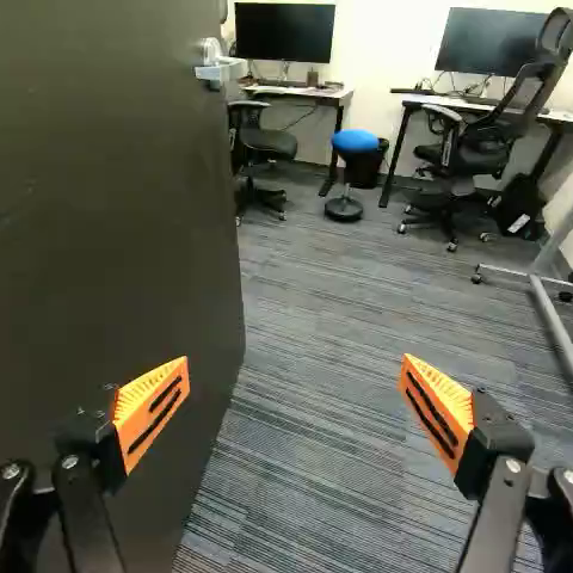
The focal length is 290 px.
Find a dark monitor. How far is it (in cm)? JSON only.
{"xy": [283, 32], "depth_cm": 225.0}
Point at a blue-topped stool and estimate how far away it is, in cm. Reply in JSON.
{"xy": [355, 141], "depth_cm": 187.5}
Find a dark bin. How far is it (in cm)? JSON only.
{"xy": [370, 167], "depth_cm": 264.7}
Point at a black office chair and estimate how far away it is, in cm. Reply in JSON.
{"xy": [267, 143], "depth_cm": 187.7}
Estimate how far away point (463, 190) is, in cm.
195.2
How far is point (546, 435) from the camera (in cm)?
104.5
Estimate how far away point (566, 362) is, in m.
1.293
